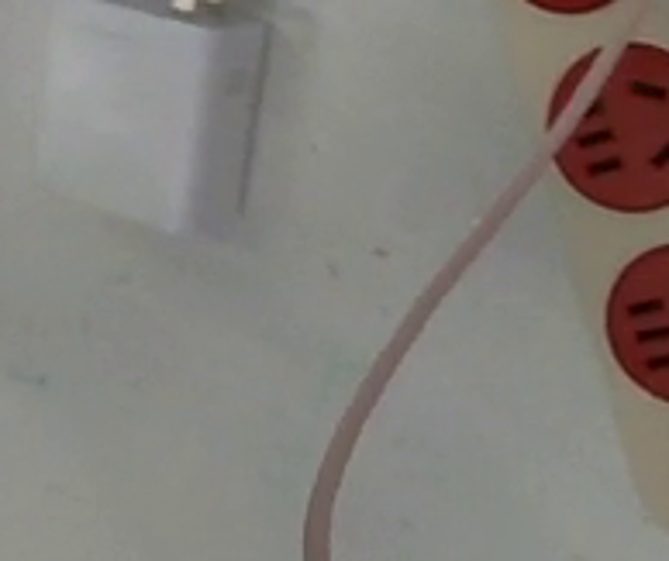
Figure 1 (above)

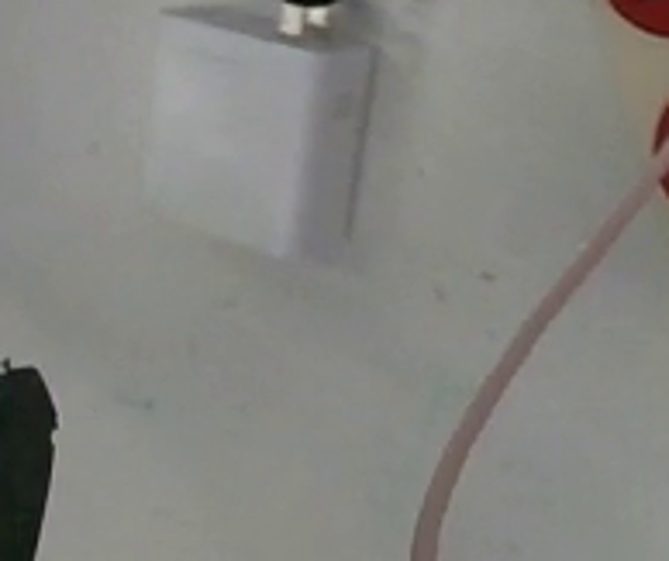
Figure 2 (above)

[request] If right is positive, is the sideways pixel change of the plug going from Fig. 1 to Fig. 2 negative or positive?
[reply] Positive.
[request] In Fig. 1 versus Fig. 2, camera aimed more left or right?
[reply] Right.
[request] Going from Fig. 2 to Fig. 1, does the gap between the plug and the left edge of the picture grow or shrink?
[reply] Shrink.
